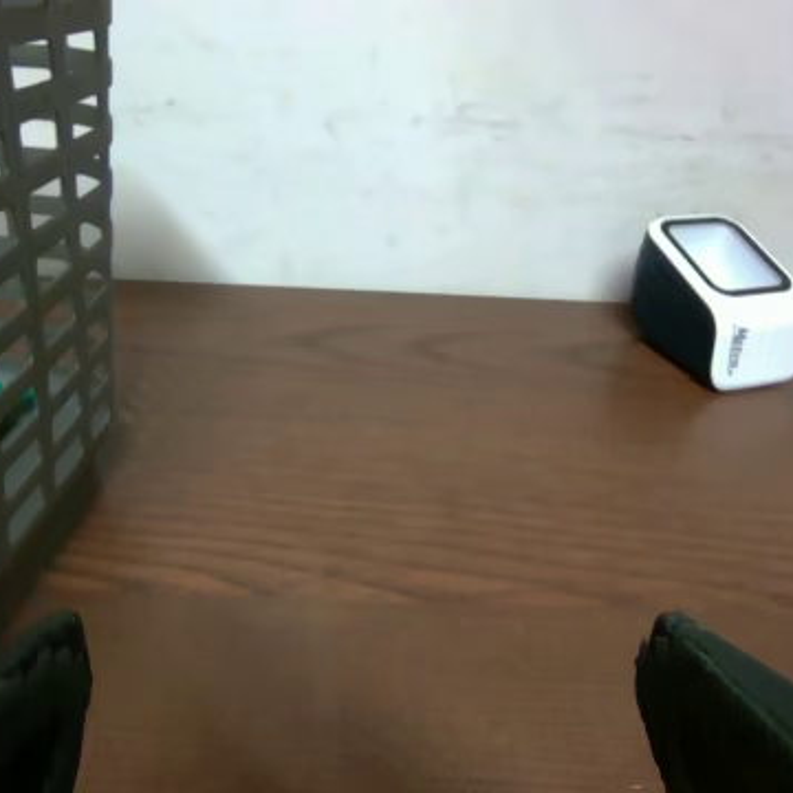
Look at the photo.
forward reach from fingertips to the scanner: 36.6 cm
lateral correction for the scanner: right
